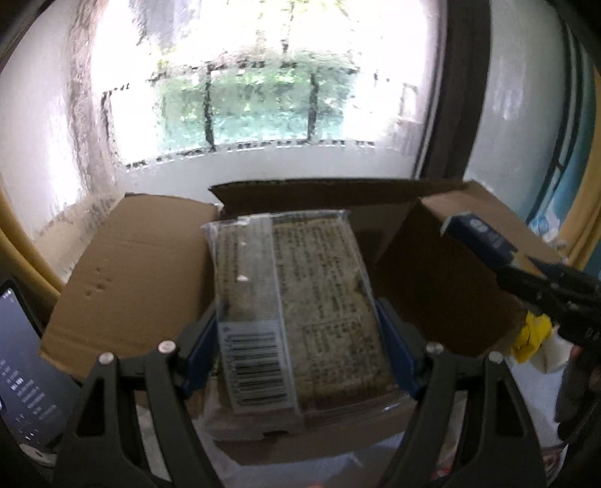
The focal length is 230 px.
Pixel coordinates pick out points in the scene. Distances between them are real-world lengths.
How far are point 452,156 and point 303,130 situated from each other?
0.736ft

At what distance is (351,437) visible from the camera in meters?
0.13

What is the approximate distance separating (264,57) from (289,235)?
7.59 inches

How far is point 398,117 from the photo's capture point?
0.26m

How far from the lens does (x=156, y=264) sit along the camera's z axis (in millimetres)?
150

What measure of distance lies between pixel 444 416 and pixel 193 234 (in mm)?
211

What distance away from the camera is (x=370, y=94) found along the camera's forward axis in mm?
229

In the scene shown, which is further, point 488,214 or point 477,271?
point 488,214

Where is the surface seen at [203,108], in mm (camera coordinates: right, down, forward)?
(-99, -140, 195)

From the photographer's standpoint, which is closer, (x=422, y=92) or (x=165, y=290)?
(x=165, y=290)

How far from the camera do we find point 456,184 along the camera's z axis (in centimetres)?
19.2

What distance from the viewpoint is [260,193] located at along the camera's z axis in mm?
176

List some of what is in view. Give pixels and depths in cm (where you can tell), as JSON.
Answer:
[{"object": "open cardboard box", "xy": [127, 270], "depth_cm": 13.4}, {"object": "clear-wrapped biscuit packet", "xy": [296, 308]}]

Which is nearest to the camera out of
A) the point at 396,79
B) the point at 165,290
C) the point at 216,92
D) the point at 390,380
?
the point at 390,380

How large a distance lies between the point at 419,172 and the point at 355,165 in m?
0.13

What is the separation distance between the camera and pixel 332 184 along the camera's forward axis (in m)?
0.16

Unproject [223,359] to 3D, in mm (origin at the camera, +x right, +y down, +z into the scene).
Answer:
(-29, 45, 78)

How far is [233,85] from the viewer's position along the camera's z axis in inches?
7.38
